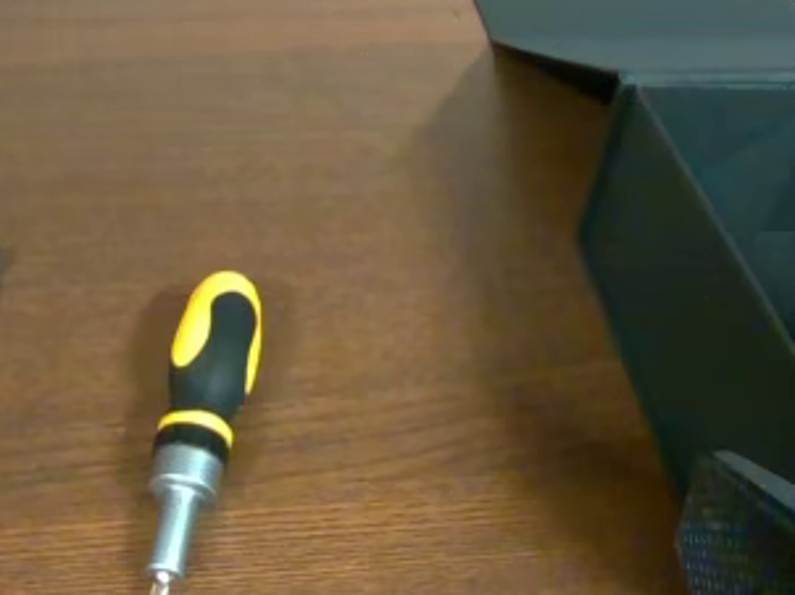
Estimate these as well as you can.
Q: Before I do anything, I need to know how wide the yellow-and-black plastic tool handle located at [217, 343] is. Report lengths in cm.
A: Roughly 2.9 cm.
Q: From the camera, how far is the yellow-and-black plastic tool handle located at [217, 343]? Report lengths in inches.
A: Roughly 11.3 in.
